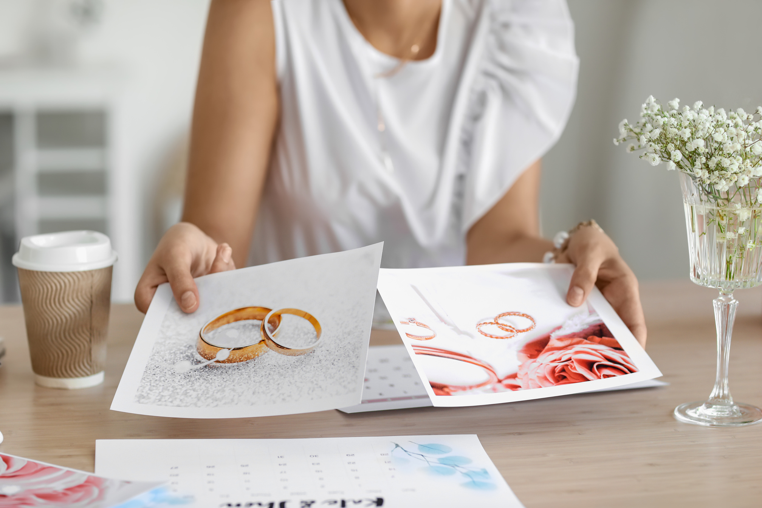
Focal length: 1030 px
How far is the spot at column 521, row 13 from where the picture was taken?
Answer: 1.341m
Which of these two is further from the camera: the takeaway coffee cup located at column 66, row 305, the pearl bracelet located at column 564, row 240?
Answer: the pearl bracelet
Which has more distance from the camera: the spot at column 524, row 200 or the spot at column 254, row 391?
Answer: the spot at column 524, row 200
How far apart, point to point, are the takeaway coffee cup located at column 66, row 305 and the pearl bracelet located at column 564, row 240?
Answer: 0.476m
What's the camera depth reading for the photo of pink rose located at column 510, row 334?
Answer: 0.869m
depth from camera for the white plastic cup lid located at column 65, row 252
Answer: 0.861m
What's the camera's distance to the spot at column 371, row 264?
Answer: 0.860m
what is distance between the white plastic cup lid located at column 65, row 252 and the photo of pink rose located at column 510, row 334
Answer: 0.382m
